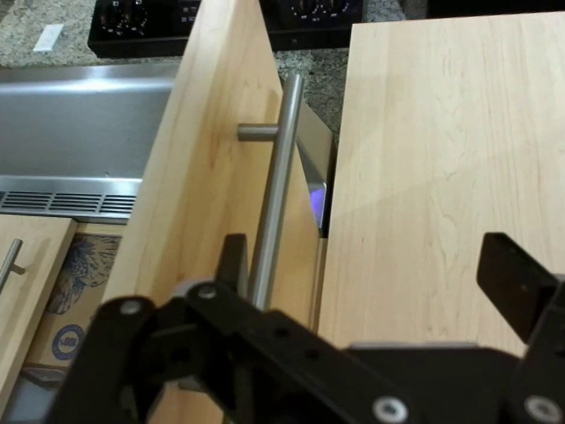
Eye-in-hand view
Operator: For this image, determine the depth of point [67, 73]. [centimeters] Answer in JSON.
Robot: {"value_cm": 60.8}
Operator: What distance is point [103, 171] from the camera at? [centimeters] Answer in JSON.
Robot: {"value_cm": 67.4}
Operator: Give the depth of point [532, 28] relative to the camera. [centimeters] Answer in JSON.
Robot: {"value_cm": 69.2}
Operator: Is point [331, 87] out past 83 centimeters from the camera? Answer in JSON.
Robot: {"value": true}
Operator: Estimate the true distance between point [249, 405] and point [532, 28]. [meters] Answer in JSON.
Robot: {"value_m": 0.797}
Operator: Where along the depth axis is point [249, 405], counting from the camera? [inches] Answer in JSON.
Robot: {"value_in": 3.9}
